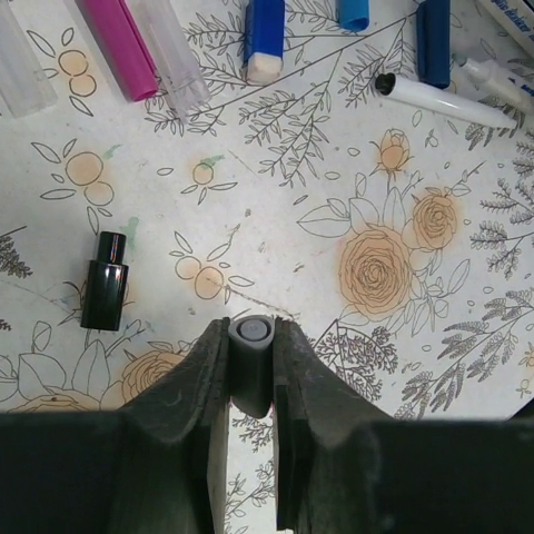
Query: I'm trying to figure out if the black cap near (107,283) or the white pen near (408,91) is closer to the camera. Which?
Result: the black cap
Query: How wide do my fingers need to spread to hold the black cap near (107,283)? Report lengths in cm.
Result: 1.3 centimeters
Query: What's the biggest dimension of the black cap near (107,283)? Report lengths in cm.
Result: 3.3 centimeters
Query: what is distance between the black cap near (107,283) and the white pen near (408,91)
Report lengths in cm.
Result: 15.2 centimeters
